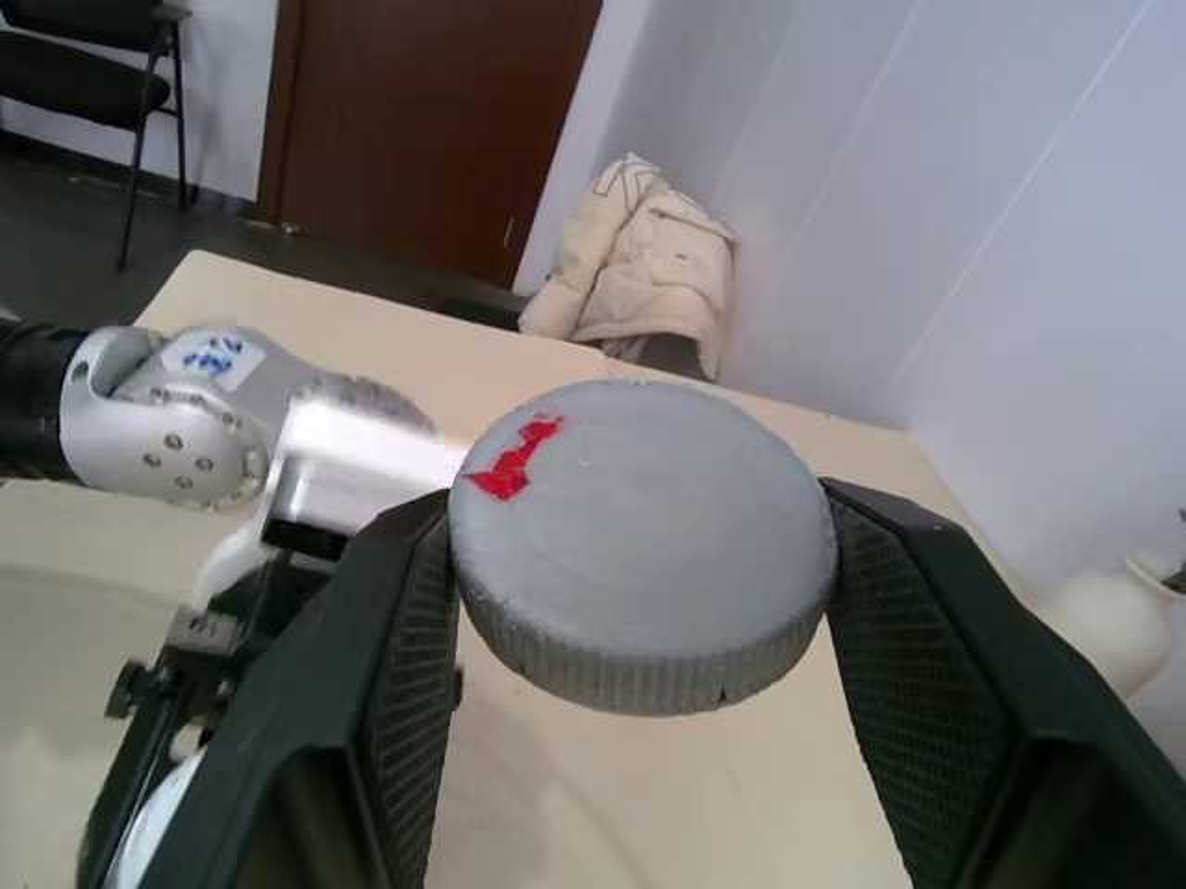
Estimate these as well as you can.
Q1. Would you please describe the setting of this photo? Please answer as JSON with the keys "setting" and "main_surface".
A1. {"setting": "indoor room", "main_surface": "light beige tabletop"}

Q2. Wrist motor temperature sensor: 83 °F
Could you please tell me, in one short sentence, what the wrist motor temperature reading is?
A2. The wrist motor temperature reading is 83 °F.

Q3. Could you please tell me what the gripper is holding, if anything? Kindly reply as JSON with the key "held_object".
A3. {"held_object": "a round lid with a ridged edge"}

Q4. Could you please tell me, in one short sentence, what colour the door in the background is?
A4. The door is dark reddish-brown.

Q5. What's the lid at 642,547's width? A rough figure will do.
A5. I'd estimate 0.05 meters.

